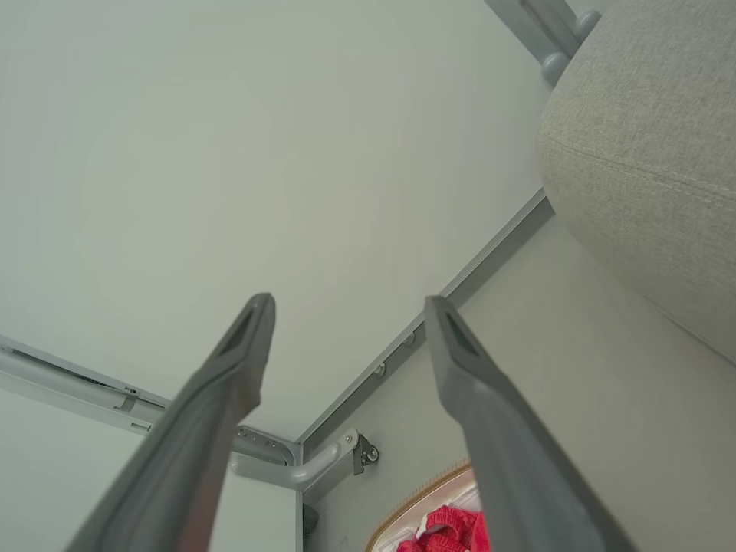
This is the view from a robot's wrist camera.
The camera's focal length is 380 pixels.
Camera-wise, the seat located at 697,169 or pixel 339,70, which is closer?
the seat located at 697,169

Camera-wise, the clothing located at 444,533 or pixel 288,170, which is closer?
the clothing located at 444,533

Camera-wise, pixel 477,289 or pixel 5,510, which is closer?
pixel 5,510

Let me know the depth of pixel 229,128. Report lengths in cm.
55.7 centimetres

